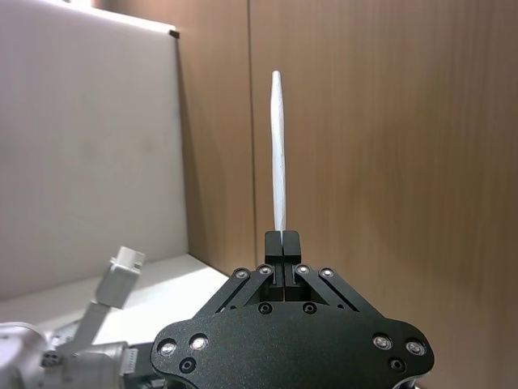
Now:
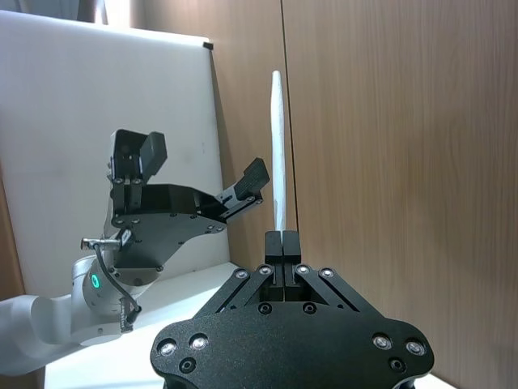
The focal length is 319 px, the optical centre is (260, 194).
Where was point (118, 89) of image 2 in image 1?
[76, 72]
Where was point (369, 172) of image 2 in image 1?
[324, 168]
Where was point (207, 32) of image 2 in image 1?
[173, 21]
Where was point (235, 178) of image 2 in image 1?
[197, 171]
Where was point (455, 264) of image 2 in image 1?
[396, 256]
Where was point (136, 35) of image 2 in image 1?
[97, 16]
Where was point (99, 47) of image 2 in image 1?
[55, 25]
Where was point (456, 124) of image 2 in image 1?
[402, 126]
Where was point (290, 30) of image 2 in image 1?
[255, 25]
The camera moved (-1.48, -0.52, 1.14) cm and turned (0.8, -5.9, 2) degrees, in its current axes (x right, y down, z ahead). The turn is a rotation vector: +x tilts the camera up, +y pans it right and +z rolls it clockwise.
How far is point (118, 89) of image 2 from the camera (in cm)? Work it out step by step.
In image 1: (76, 72)
Lens distortion: small
Without the rotation = (76, 72) rotated by (-0.8, 5.9, -2) degrees = (114, 89)
Parallax in x = 114 - 118 = -4 px, too small to triangulate
Estimated depth ≈ 77.0 cm
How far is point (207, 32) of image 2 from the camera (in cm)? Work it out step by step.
In image 1: (173, 21)
Lens distortion: small
Without the rotation = (173, 21) rotated by (-0.8, 5.9, -2) degrees = (202, 33)
Parallax in x = 202 - 207 = -5 px, too small to triangulate
Estimated depth ≈ 87.8 cm
